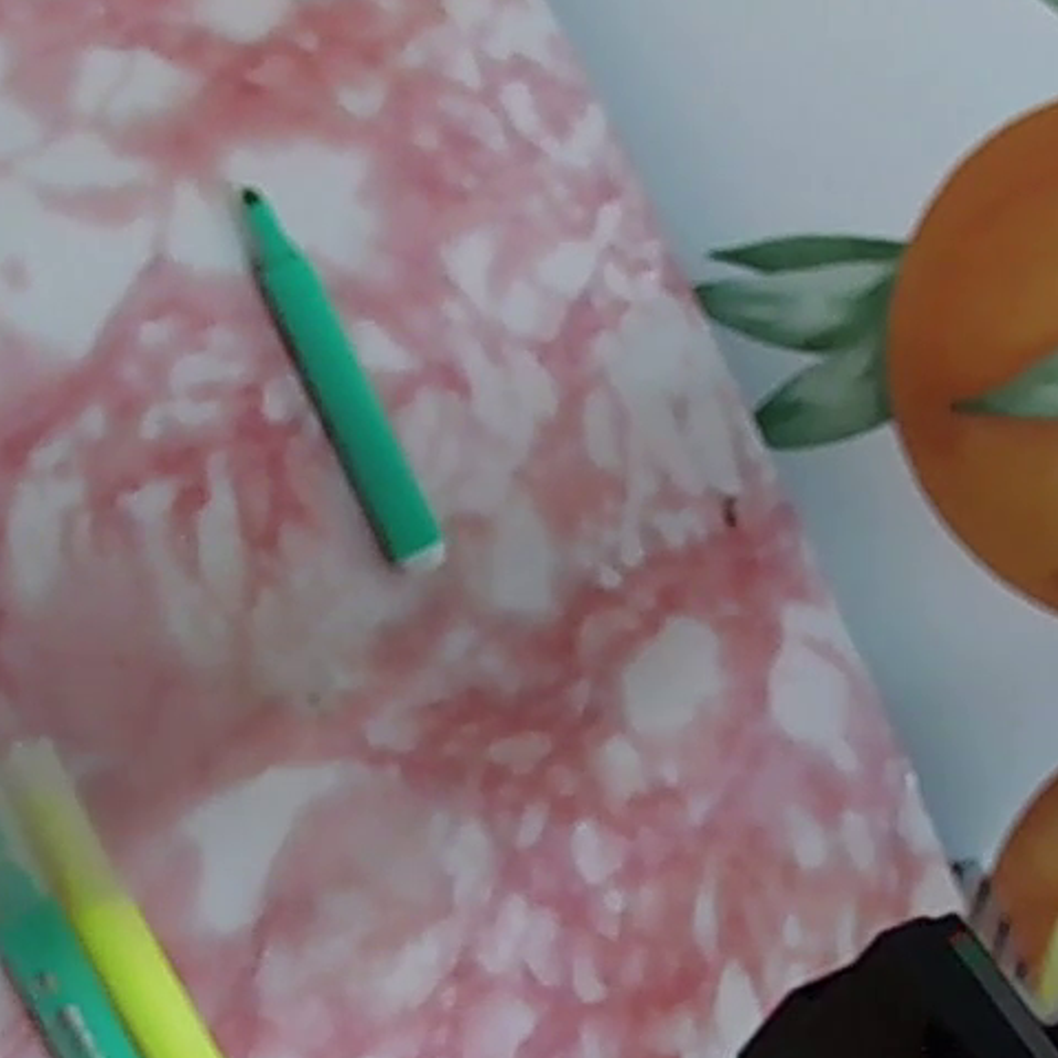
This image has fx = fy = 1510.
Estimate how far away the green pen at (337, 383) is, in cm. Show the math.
Actual span ≈ 12.1 cm
Opposite edges: (244, 190), (424, 565)
Apparent span = √((424 - 244)² + (565 - 190)²) = 416 px
Depth = focal length · actual span / apparent span = 1510 · 12.1 / 416 = 43.9 cm
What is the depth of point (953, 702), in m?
0.750
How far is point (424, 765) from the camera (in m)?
0.416
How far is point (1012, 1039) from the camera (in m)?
0.169
